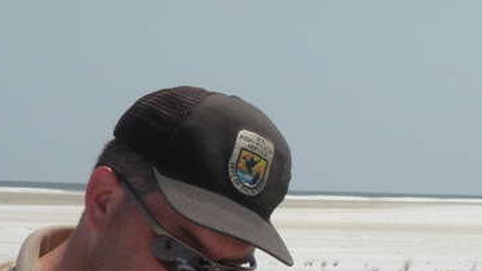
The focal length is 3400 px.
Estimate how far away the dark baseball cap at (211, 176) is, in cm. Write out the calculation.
Edges: (121, 115), (292, 264)
Physical size ≈ 24.0 cm
Size in the image = √((292 − 121)² + (264 − 115)²) = 227 px
Depth = focal length × physical size ÷ size in the image = 3400 × 24.0 ÷ 227 = 359.5 cm
